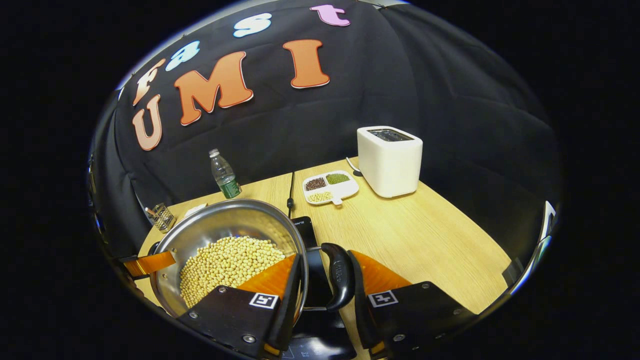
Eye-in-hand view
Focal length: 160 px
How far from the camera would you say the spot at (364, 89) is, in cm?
56.0
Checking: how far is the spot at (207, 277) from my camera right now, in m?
0.150
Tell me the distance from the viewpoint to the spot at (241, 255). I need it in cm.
19.4
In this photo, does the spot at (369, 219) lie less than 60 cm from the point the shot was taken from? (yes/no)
Yes.
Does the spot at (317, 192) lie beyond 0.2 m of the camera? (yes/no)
Yes.
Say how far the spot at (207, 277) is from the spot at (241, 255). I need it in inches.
3.1
